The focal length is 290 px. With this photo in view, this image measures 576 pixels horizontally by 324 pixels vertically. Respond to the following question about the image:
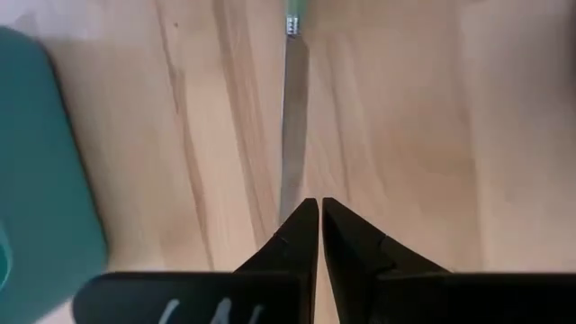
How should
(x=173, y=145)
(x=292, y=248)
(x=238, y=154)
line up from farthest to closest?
(x=173, y=145) > (x=238, y=154) > (x=292, y=248)

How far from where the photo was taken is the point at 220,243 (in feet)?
0.723

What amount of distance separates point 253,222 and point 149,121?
0.116 meters

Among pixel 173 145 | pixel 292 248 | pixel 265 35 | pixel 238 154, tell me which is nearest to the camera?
pixel 292 248

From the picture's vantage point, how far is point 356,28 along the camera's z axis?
16.0cm

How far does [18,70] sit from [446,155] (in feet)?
1.021

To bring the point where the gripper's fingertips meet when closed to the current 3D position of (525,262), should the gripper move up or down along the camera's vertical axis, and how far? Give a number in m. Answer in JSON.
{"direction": "down", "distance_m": 0.030}

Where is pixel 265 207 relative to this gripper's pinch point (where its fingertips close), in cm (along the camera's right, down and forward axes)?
(-2.7, 1.0, 9.1)

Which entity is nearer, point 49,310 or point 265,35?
point 265,35

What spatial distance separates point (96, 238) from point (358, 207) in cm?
22.8

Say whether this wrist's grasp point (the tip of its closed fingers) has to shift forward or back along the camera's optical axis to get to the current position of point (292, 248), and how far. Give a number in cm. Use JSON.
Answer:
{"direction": "back", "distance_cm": 4.2}

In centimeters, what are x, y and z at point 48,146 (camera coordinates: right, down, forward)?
(-19.3, -1.5, 23.1)

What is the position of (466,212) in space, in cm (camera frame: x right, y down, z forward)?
(9.3, 2.5, 15.3)

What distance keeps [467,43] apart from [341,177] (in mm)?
94

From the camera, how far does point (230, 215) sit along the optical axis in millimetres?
213

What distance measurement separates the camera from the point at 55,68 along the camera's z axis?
26.4cm

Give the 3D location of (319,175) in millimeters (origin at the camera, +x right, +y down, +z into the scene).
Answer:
(18, 7, 182)

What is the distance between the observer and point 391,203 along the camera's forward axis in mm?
167

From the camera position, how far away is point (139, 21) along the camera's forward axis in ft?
0.715

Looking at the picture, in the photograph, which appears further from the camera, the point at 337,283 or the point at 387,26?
the point at 387,26

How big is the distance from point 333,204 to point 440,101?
0.094 metres

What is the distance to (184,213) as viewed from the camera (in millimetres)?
231

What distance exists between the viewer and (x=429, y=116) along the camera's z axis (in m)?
0.153

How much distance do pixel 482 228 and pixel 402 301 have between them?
13.4cm

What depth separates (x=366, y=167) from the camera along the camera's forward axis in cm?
17.0

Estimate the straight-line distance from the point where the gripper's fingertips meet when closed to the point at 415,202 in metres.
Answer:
0.080

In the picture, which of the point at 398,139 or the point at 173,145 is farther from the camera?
the point at 173,145
